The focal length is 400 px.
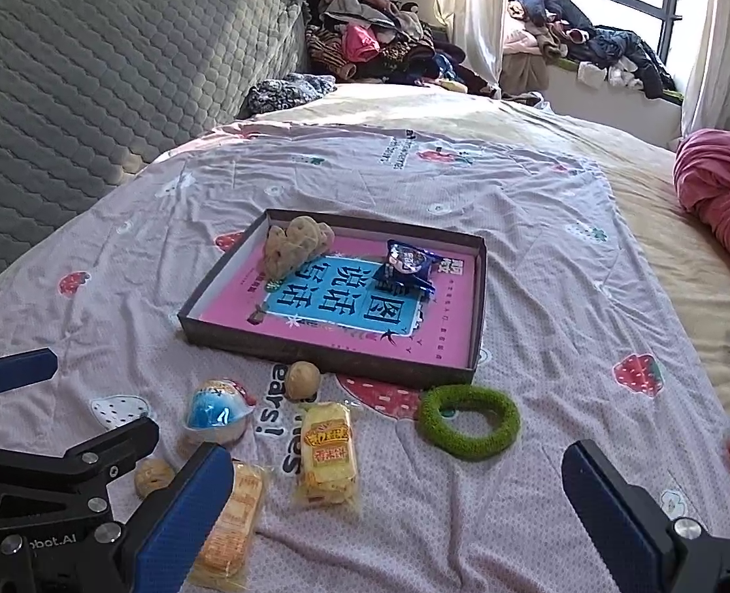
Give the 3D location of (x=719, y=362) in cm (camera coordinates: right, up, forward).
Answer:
(45.8, -7.6, 36.5)

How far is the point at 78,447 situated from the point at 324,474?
0.173 m

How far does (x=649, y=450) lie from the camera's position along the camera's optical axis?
0.274m

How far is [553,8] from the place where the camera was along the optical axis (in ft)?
6.939

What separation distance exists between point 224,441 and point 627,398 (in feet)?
1.222

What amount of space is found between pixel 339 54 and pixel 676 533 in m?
1.930

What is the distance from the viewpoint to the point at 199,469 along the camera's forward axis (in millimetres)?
95

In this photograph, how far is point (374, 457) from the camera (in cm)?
29.1

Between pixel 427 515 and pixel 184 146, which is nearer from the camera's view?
pixel 427 515

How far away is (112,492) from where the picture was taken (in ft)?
0.836

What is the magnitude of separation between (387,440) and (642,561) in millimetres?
262

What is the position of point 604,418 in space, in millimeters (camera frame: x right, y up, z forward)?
(218, -109, 308)

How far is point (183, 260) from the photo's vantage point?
1.688 ft

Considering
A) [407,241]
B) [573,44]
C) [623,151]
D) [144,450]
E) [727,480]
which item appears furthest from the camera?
[573,44]

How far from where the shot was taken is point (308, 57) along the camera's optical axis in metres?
1.628

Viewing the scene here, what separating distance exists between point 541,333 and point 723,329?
1.083ft

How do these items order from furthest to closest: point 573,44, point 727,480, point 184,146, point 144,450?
point 573,44
point 184,146
point 727,480
point 144,450

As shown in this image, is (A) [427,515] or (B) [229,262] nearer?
(A) [427,515]

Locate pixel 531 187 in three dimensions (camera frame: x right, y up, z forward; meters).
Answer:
(0.307, 0.210, 0.689)

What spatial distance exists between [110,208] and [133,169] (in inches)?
10.76

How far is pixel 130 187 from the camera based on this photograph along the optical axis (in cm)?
67.8

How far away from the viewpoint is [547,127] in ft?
3.811

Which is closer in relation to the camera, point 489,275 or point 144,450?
point 144,450
